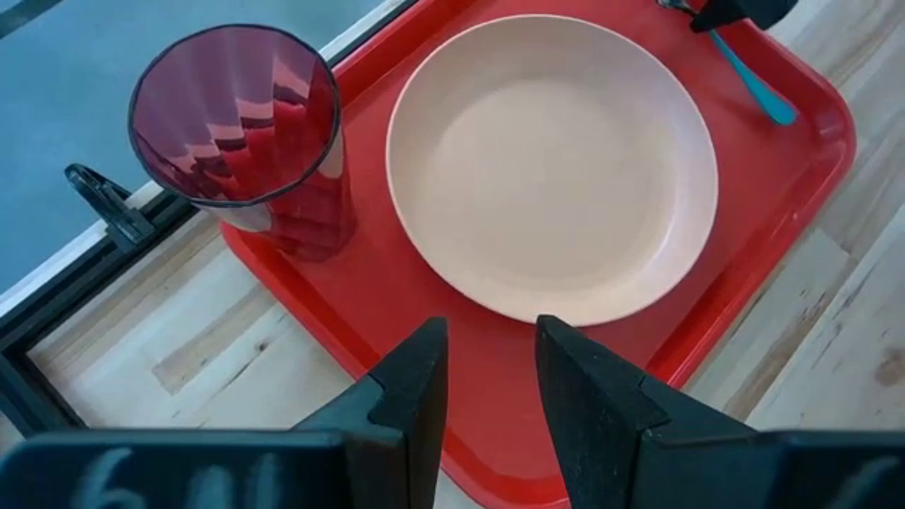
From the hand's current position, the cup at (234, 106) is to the left.
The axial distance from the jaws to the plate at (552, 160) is 282 millimetres.
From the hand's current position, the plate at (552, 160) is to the right.
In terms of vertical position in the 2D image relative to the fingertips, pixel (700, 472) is further down.
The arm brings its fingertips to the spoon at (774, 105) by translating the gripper 274 millimetres right, 46 millimetres up and 333 millimetres forward.
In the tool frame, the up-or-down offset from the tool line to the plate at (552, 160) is 3 millimetres up.
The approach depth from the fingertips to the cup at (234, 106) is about 159 millimetres.
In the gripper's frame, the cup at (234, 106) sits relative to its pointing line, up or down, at 49 millimetres up.
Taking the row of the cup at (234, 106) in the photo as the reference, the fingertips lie below it.
